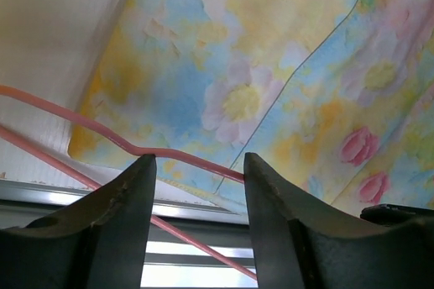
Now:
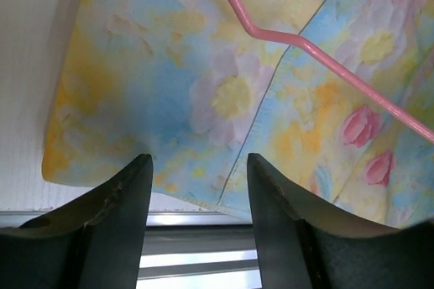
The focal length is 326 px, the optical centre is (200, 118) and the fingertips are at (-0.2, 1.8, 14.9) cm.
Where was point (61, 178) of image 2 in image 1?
[88, 158]
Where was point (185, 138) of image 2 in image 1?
[195, 132]
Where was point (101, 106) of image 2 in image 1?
[129, 97]
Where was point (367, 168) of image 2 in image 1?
[360, 186]
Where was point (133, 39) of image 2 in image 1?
[164, 42]
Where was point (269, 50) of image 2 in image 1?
[281, 66]
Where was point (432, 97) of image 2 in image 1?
[429, 128]
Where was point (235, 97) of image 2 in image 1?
[244, 102]
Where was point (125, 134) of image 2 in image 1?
[146, 124]
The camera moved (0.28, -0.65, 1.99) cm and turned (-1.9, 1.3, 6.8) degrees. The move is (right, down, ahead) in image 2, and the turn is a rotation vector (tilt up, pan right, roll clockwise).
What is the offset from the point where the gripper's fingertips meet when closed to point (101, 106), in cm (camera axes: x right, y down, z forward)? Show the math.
In image 1: (129, 97)
Lens distortion: small
Corrected for the turn = (129, 97) rotated by (1.9, -1.3, -6.8) degrees = (118, 95)
Parallax in x = 118 - 101 = 17 px
Pixels from centre = 118 - 200 = -82 px
Depth = (focal length * move right - pixels from centre * move ahead) / parallax = (326 * 0.28 - (-82) * 1.99) / 17 = (91.28 - (-163.18)) / 17 = 254.46 / 17 = 15.0 cm
Right of the camera = (x - centre x) * depth / focal length = (101 - 200) * 15.0 / 326 = -4.6 cm
Down from the camera = (y - centre y) * depth / focal length = (106 - 118) * 15.0 / 326 = -0.6 cm
Offset = (right, down, depth) - fingertips = (-4.6, -0.6, 15.0) - (-0.2, 1.8, 14.9) = (-4.4, -2.4, 0.1) cm
Would the fingertips close on that exact spot? no
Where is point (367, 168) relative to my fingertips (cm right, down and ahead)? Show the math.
In image 1: (360, 186)
Lens distortion: small
Corrected for the turn = (360, 186) rotated by (1.9, -1.3, -6.8) degrees = (356, 156)
Parallax in y = 156 - 168 = -12 px
Pixels from centre = 156 - 118 = 38 px
Depth = (focal length * move down - pixels from centre * move ahead) / parallax = (326 * (-0.65) - 38 * 1.99) / (-12) = (-211.9 - 75.62) / (-12) = -287.52 / (-12) = 24.0 cm
Right of the camera ~ 12.5 cm
Down from the camera ~ 3.8 cm
Offset = (right, down, depth) - fingertips = (12.5, 3.8, 24.0) - (-0.2, 1.8, 14.9) = (12.7, 2.0, 9.1) cm
Would the fingertips close on that exact spot? no
